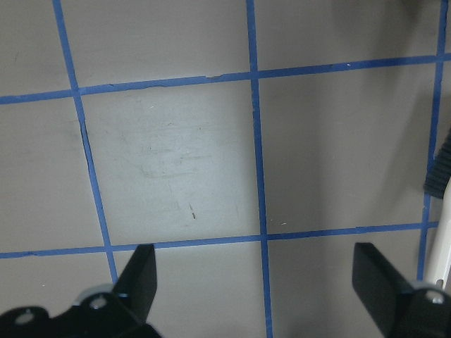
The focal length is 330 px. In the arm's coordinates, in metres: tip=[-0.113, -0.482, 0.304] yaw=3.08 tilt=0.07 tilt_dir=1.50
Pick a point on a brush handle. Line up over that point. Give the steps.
Brush handle: pixel (437, 267)
Going straight down, the gripper lands at: (244, 136)
Offset right in the picture: about 0.282 m
Offset up in the picture: about -0.195 m
Picture right, in the arm's axes = (cos(yaw), sin(yaw)) = (cos(3.08), sin(3.08)) = (-0.998, 0.062)
Picture up, in the arm's axes = (-sin(yaw), cos(yaw)) = (-0.062, -0.998)
Move = offset right * picture right + offset up * picture up = 0.282 * (-0.998, 0.062) + (-0.195) * (-0.062, -0.998) = (-0.269, 0.212) m
New position = tip + move = (-0.113, -0.482) + (-0.269, 0.212) = (-0.382, -0.270) m
Distance to move = sqrt((-0.269)^2 + 0.212^2) = 0.342 m
Lined up before moving (within 0.02 m)? 0.342 >= 0.02, so no
